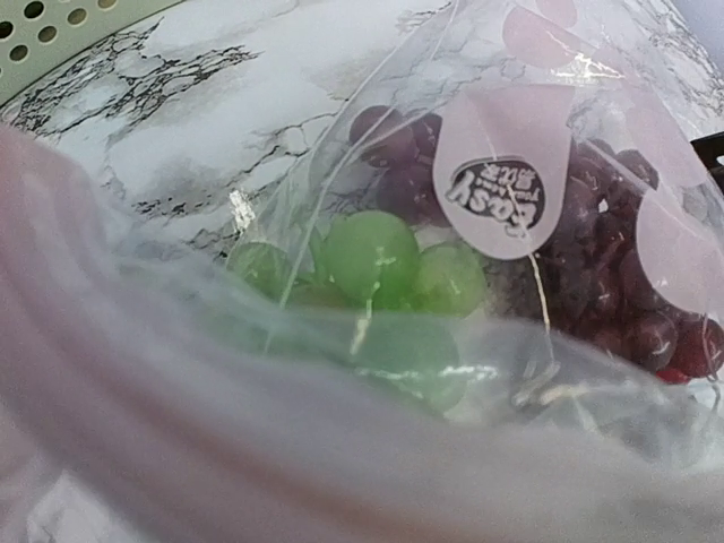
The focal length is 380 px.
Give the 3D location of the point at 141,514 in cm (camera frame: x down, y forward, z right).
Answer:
(7.8, 9.5, -7.5)

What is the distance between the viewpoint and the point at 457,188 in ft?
0.42

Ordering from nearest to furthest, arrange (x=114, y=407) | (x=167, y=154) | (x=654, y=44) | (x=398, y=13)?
(x=114, y=407) < (x=167, y=154) < (x=398, y=13) < (x=654, y=44)

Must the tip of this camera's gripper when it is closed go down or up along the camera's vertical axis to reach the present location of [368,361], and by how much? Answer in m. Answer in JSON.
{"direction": "up", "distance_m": 0.028}

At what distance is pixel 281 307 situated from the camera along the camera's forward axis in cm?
11.6

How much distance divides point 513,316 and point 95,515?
0.16 m

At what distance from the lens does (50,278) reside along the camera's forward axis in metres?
0.11

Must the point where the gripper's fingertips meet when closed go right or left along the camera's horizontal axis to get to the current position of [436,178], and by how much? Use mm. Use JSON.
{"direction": "right", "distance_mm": 22}

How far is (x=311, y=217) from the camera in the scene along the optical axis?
0.12 metres

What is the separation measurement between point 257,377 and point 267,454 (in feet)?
0.08

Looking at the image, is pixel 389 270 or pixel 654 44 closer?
pixel 389 270

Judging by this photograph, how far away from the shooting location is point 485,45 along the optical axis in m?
0.17

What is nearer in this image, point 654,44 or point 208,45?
point 208,45

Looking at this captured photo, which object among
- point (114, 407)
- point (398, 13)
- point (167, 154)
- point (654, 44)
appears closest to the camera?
point (114, 407)

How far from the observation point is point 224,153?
0.13 meters

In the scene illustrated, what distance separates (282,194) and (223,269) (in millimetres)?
35

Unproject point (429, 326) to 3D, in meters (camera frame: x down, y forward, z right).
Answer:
(0.014, 0.114, 0.018)

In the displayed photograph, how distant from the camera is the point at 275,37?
0.15m

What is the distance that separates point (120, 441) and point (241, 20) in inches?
7.16

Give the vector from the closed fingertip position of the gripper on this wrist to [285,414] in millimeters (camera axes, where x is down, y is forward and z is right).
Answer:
(-11, 18, -27)

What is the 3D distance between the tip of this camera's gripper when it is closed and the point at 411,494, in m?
0.03

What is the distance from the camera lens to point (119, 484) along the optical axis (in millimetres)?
96

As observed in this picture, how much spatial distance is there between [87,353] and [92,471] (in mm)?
41

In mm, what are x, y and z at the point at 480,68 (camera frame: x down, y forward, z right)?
(-106, 167, 56)

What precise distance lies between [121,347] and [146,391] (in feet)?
0.06

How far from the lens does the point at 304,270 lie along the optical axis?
0.380 ft

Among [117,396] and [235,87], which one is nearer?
[117,396]
